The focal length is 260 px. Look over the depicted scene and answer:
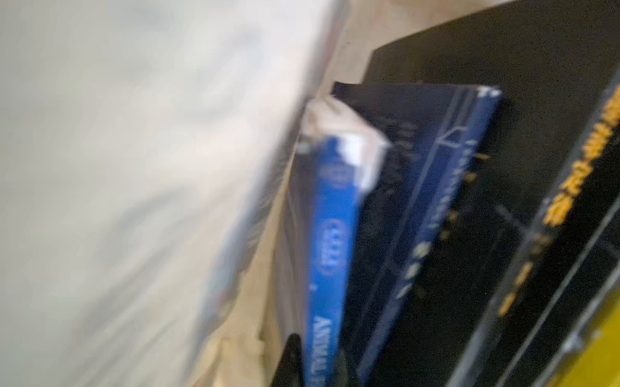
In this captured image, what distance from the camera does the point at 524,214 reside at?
0.254ft

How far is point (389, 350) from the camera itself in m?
0.107

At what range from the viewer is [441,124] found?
0.100 m

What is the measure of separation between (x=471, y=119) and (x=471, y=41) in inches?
1.79

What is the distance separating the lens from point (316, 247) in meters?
0.061

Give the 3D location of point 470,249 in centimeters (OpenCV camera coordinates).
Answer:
(5.4, 1.8, 8.9)

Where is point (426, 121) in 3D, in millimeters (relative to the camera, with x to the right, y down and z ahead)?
(47, -27, 106)

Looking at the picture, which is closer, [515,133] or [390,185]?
[515,133]

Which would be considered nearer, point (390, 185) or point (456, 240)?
point (456, 240)

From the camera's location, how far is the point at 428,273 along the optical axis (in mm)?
100

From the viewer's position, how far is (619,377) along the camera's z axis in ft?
0.254

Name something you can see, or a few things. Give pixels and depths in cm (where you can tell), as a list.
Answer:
- black book [530,172]: 7.9 cm
- navy book [428,197]: 9.8 cm
- blue book [330,253]

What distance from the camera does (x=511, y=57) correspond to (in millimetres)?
94

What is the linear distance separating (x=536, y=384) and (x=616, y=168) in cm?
6.6

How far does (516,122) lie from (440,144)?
0.075 feet

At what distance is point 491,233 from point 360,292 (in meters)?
0.059

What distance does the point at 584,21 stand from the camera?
78 millimetres
